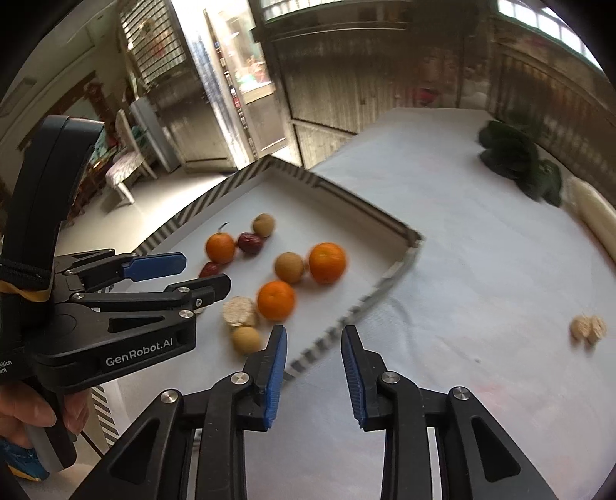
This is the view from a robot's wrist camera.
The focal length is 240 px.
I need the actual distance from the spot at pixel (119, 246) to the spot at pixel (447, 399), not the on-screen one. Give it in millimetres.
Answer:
2438 mm or so.
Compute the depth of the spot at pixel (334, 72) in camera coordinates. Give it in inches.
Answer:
Estimated at 22.8 in.
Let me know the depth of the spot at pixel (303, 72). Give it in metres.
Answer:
The camera is 0.663 m from the spot at pixel (303, 72).
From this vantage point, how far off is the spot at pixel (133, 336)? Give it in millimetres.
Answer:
Looks like 69 mm.
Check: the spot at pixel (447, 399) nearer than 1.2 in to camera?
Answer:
no
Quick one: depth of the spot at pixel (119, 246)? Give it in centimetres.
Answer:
That's 167.4 cm.
